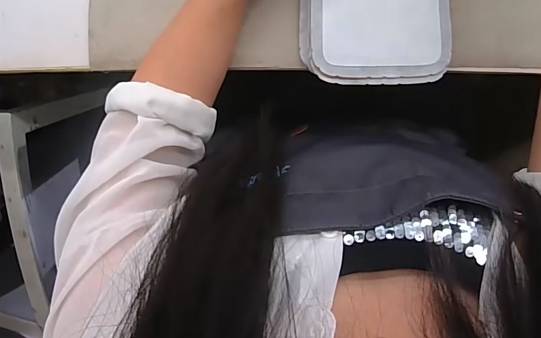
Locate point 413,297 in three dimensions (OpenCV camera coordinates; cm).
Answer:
(8.3, 8.0, 22.9)

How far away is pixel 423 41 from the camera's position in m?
0.35

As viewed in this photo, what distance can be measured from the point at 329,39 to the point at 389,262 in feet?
0.68

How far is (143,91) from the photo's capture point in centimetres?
33.4

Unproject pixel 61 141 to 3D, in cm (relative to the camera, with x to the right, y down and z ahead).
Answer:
(-36.4, -3.4, 64.8)

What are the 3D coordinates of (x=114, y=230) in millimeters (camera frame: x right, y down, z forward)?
(-108, 46, 271)

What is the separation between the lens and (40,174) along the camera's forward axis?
1.990 ft

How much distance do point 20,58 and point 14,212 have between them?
288 millimetres

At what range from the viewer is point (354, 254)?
0.26 m

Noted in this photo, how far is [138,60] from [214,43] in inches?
3.63

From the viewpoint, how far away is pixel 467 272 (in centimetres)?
23.3

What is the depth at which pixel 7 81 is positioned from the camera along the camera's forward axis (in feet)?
3.06

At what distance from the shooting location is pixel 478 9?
366 millimetres

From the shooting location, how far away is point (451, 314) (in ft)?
0.70

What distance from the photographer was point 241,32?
0.38 meters
